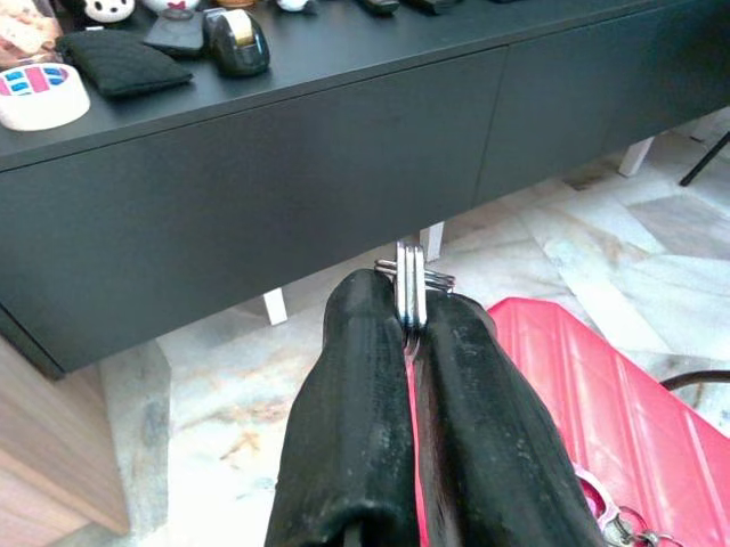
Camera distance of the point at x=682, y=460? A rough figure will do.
15in

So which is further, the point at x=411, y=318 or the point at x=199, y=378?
The point at x=199, y=378

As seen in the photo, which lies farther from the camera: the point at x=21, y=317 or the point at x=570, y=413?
The point at x=21, y=317

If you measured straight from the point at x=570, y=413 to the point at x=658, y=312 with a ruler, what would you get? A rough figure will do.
32in

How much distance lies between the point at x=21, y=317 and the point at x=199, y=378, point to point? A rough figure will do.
17in

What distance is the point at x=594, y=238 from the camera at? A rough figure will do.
48in

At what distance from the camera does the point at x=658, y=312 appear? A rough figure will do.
42in

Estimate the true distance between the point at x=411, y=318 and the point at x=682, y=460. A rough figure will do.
17in

